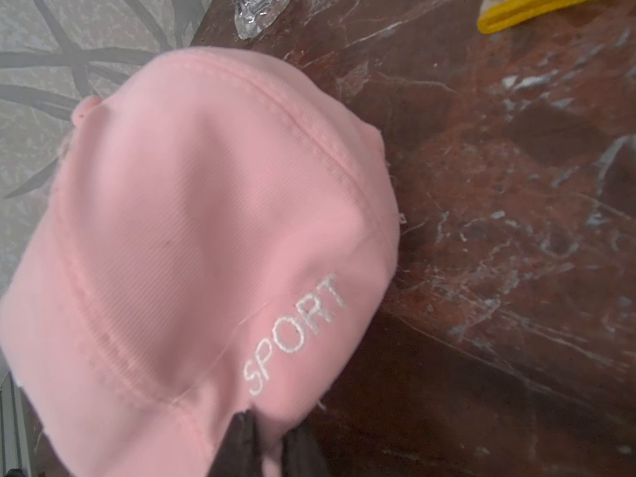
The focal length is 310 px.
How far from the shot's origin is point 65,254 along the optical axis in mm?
76

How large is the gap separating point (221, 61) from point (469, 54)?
14.3 centimetres

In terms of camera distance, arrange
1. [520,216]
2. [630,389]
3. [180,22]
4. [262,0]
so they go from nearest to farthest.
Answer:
[630,389], [520,216], [262,0], [180,22]

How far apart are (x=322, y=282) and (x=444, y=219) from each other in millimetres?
80

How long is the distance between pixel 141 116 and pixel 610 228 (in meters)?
0.15

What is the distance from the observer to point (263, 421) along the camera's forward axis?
81mm

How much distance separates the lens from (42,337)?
7.8 cm

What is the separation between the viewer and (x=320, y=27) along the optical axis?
0.918 ft

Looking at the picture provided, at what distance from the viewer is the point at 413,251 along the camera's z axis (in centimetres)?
15.3

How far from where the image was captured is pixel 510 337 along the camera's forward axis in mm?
122

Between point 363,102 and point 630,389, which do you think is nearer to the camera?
point 630,389

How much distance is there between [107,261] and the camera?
0.08 m

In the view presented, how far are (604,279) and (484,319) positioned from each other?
0.04 metres

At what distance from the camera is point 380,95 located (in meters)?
0.20

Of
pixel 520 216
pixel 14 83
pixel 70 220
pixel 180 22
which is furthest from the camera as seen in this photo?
pixel 180 22

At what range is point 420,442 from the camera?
12.1 centimetres

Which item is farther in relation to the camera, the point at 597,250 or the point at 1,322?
the point at 597,250

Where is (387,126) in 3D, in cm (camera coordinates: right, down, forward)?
(3.8, -6.0, 19.2)

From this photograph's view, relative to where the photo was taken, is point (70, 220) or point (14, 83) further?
point (14, 83)

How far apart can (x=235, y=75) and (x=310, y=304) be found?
0.219 feet

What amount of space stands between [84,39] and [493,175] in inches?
23.10

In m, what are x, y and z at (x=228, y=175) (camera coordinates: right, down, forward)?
(-0.027, -0.018, 0.092)

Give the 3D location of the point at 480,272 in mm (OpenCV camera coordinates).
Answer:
(62, 13, 135)
